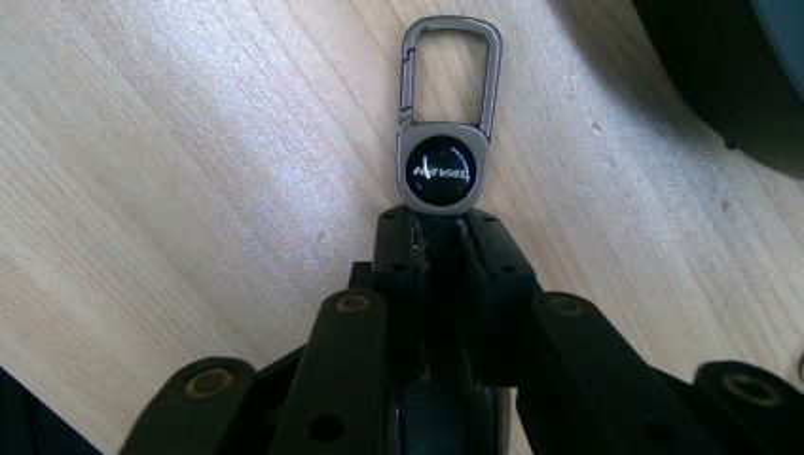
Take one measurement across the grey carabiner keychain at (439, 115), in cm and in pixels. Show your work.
True size: about 2.1 cm
Endpoints: (400, 113), (491, 118)
Size in pixels = sqrt((491 - 400)^2 + (118 - 113)^2) = 91 px
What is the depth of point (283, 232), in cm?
10.8
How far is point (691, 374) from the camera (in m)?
0.12
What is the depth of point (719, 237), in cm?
10.6
